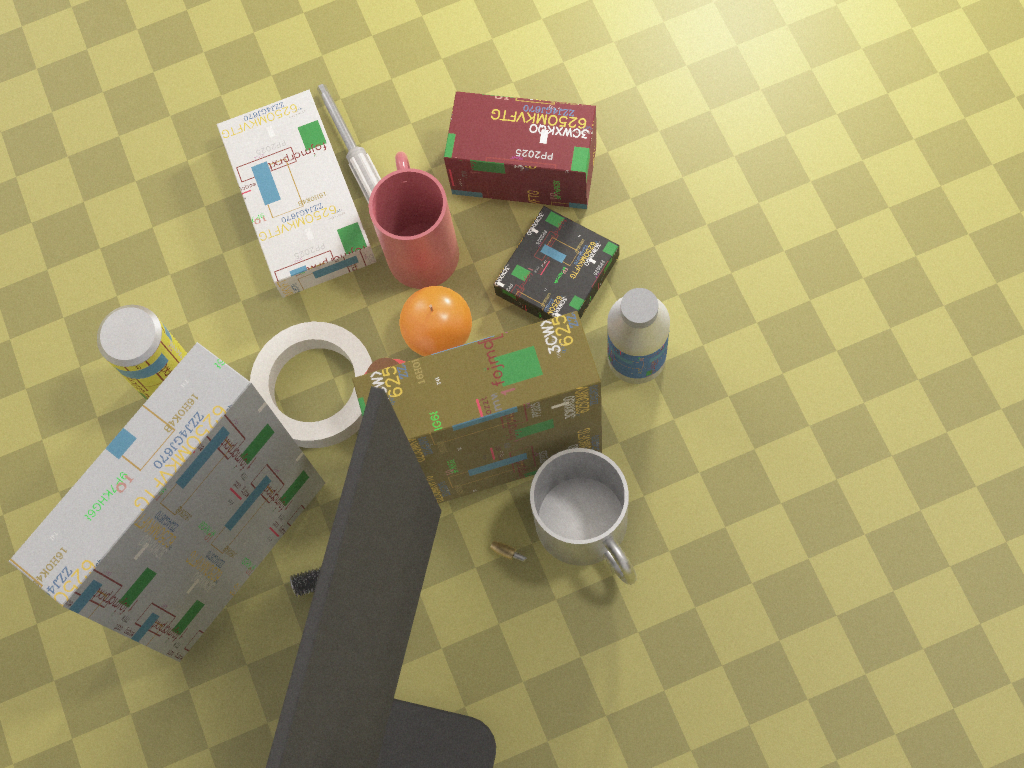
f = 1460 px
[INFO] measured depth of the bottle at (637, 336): 1.182 meters
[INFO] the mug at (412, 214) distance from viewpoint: 1.310 meters
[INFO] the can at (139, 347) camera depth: 1.169 meters
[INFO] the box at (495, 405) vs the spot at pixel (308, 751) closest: the spot at pixel (308, 751)
